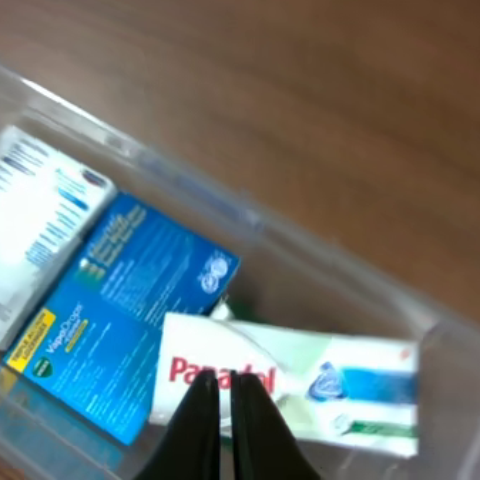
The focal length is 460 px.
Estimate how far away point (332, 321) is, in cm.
27.9
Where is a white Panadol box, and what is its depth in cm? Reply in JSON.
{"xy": [334, 381], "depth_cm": 20.9}
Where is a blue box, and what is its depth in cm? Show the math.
Location: (121, 316)
Opposite edges: (65, 403), (185, 228)
Size in pixels = sqrt((185 - 65)**2 + (403 - 228)**2) = 212 px
Real size ~ 11.0 cm
Distance from the camera = focal length * real size / size in pixels = 460 * 11.0 / 212 = 23.9 cm
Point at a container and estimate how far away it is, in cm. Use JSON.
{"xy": [467, 341], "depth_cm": 27.4}
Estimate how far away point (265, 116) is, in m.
0.324
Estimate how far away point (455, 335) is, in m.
0.276
